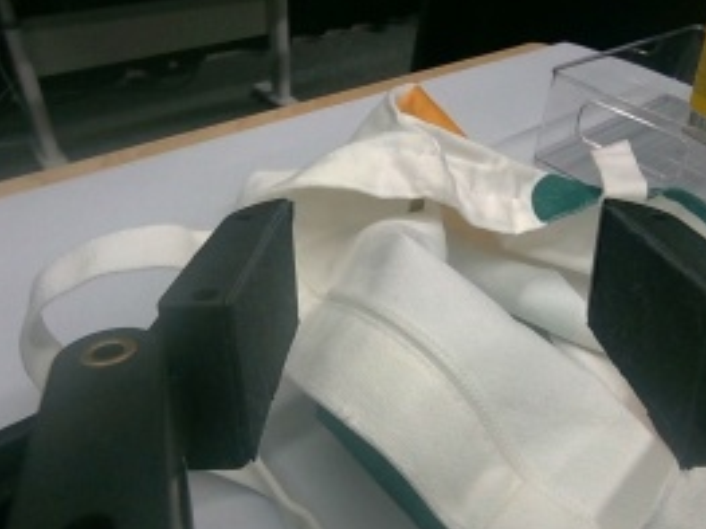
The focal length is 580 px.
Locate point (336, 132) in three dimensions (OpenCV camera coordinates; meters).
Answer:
(-0.013, -0.114, 0.510)

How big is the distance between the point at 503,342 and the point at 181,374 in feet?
0.356

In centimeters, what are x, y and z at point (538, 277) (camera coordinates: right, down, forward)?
(10.1, 0.7, 30.9)

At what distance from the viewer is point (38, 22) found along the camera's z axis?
151.9cm

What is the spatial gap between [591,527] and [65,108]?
6.859 ft

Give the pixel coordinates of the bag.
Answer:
(430, 248)

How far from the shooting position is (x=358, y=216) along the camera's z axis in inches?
10.52

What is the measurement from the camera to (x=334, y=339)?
0.565 ft

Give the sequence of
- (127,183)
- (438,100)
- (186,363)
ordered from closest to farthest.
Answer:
(186,363) < (127,183) < (438,100)

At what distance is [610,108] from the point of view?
40.3 cm

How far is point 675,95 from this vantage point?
1.860 feet

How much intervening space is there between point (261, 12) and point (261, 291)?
6.174 ft

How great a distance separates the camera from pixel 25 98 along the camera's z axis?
1.556 meters

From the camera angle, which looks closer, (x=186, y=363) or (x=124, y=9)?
(x=186, y=363)

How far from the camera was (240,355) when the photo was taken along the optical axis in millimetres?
78

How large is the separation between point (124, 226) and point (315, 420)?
19.8 centimetres

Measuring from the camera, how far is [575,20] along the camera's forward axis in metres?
1.197

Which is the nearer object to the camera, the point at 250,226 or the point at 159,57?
the point at 250,226
